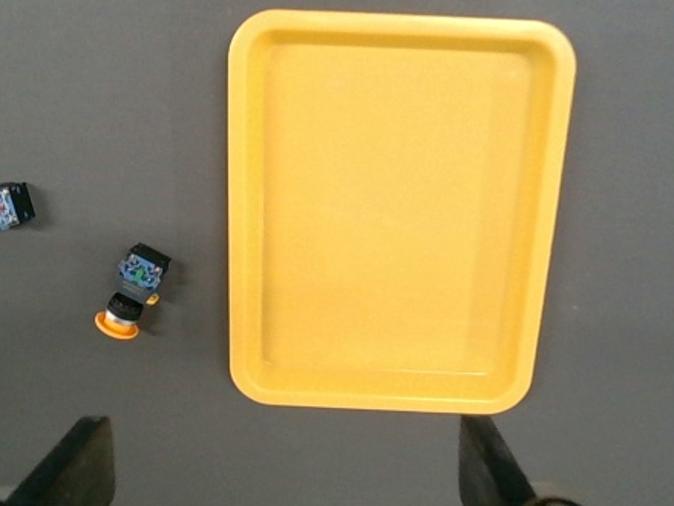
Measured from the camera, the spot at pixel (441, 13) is 46.4 cm away.
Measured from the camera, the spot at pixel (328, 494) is 60.1 cm away.
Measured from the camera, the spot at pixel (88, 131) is 49.2 cm away.
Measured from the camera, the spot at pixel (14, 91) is 48.2 cm away.
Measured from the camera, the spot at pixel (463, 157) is 49.6 cm away.
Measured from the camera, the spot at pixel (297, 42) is 46.4 cm away.
